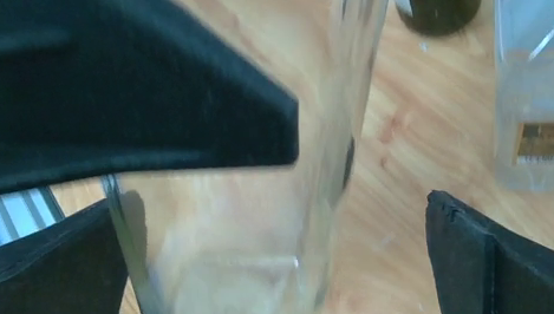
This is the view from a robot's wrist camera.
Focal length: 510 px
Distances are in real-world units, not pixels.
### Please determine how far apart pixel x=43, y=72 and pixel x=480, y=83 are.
Around 399 mm

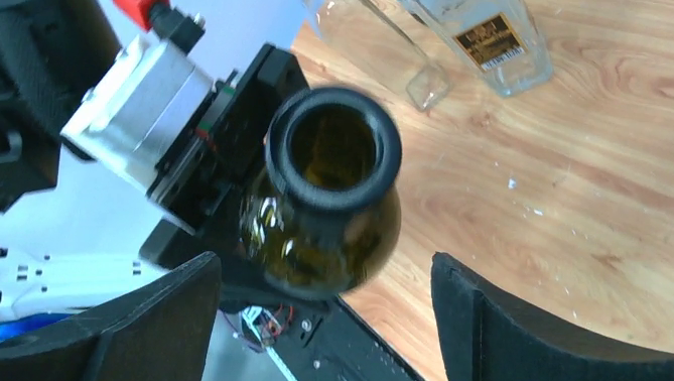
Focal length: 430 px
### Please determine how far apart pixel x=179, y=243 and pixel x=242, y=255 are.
Around 39 mm

